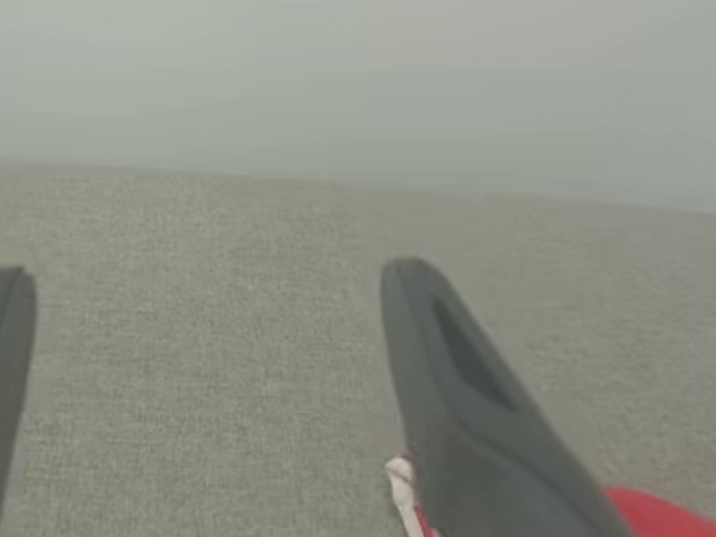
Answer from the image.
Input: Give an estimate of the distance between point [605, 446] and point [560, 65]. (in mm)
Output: 410 mm
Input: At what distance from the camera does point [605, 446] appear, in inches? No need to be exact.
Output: 13 in
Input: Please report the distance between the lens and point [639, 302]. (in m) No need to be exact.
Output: 0.42 m
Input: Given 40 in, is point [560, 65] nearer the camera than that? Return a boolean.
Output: true
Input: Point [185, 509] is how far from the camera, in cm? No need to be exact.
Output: 27 cm
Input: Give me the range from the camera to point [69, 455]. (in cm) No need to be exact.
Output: 28 cm
